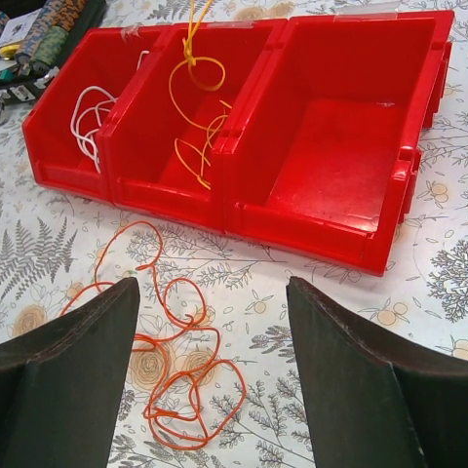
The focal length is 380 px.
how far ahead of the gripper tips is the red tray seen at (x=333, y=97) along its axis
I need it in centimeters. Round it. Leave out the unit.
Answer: 25
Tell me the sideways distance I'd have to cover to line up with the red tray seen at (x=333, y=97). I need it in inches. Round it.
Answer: right: 4
